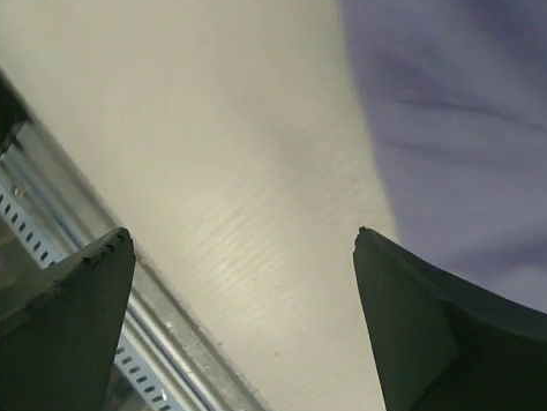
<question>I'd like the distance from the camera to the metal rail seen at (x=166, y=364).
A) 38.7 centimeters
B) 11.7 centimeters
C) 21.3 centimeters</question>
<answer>A</answer>
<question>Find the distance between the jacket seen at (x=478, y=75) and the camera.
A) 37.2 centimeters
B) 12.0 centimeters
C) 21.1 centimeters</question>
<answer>C</answer>
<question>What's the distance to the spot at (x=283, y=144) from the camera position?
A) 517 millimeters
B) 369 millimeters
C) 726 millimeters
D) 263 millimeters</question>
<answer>D</answer>
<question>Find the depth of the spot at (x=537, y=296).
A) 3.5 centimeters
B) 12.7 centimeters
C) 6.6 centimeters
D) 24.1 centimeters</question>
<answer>D</answer>
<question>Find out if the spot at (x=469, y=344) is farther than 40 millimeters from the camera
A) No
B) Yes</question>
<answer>B</answer>
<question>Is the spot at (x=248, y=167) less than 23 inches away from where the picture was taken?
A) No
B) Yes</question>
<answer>B</answer>
